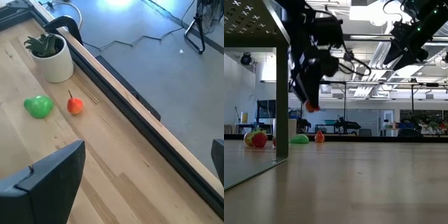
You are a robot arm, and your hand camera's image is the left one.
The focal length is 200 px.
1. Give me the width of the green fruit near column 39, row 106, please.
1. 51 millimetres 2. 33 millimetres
1
